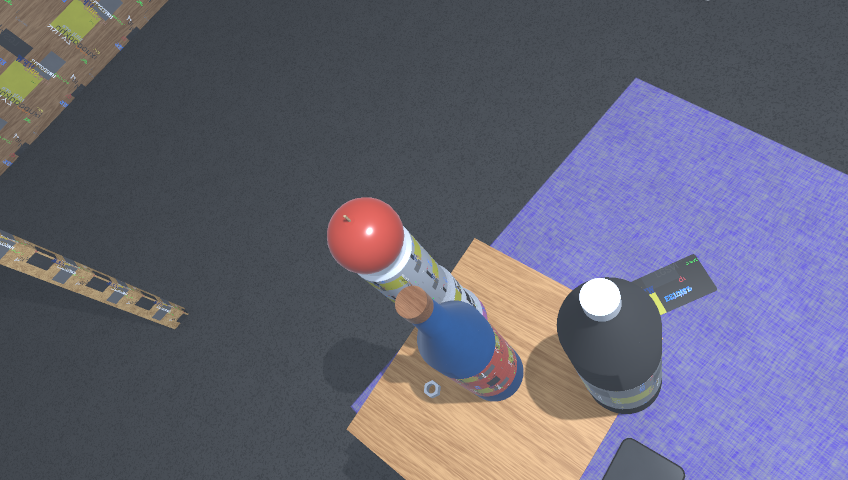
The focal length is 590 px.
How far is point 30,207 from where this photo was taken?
93.71 inches

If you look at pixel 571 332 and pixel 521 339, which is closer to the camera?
pixel 571 332

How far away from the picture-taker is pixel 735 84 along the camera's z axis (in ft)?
5.045

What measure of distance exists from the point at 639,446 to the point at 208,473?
1.332 m

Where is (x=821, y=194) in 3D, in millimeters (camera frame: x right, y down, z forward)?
(484, -55, 718)

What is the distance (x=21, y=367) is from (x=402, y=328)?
1.419 m

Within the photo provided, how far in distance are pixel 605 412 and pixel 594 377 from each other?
0.686 feet

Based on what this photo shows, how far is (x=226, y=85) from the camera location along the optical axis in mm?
2256

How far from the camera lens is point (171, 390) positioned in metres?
1.777

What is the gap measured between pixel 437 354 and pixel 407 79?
1510 millimetres

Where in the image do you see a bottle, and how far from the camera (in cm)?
(614,342), 47.3 cm

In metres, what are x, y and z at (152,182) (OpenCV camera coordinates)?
(-1.005, -0.213, 2.182)

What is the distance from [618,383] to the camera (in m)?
0.528

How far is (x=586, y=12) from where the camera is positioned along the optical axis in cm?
179.8

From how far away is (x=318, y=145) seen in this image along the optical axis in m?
1.966

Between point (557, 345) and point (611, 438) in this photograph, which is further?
point (557, 345)

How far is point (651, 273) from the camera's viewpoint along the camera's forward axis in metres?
0.751

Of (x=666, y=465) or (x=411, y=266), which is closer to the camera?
(x=411, y=266)
